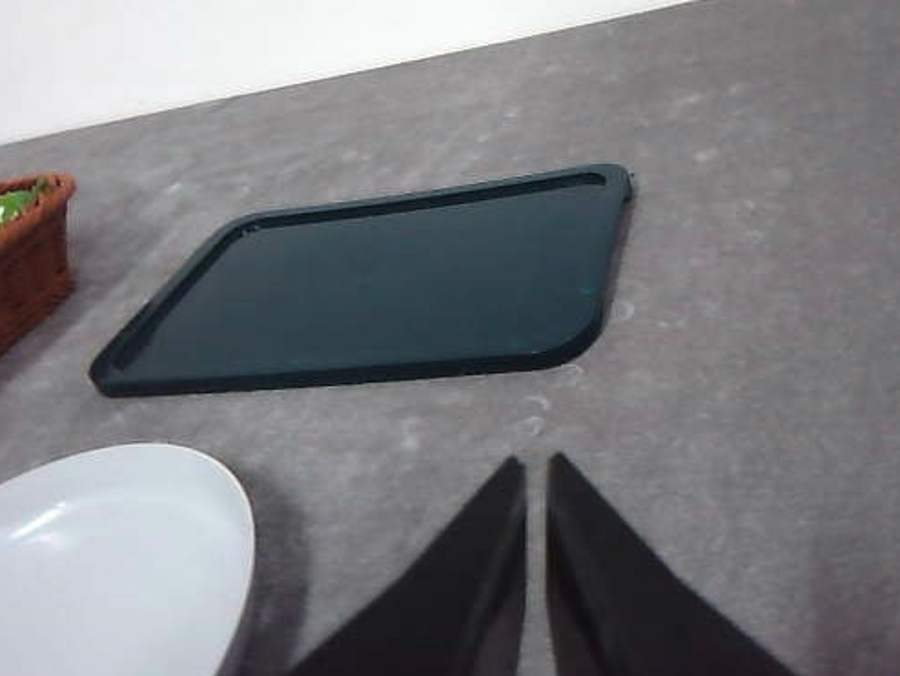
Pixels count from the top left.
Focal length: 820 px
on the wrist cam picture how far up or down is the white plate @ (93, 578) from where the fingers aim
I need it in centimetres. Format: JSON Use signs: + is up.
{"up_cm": -13.4}

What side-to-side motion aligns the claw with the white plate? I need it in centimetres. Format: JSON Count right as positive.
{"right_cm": -15.9}

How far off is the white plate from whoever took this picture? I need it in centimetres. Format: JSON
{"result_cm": 29.8}

